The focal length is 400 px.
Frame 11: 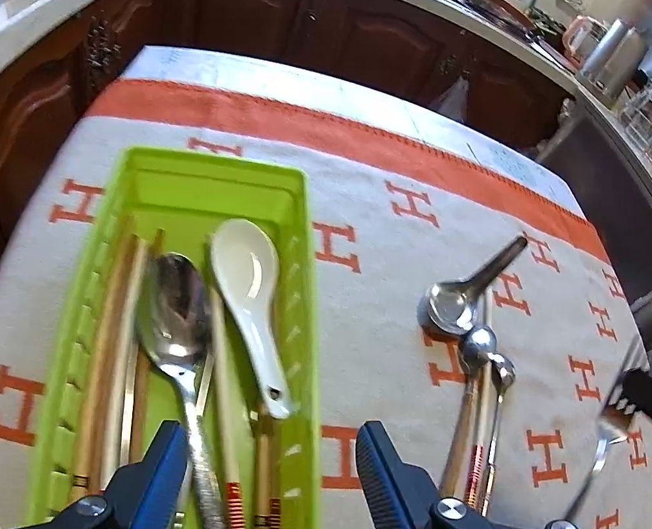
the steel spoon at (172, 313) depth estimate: 7.5 in
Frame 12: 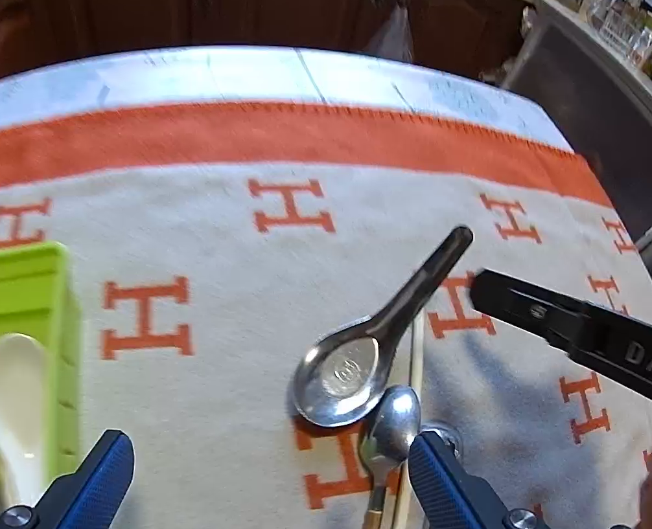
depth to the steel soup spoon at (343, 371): 7.2 in
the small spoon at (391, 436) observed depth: 6.6 in
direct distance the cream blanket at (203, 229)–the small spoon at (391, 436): 5.9 in
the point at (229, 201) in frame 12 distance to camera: 9.3 in
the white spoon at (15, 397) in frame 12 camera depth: 5.0 in
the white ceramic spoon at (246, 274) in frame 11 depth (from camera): 8.9 in
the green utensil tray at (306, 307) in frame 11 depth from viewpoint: 7.8 in
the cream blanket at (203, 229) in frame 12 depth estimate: 8.6 in
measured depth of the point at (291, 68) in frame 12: 13.8 in
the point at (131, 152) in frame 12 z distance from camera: 9.6 in
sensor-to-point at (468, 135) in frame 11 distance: 20.6 in
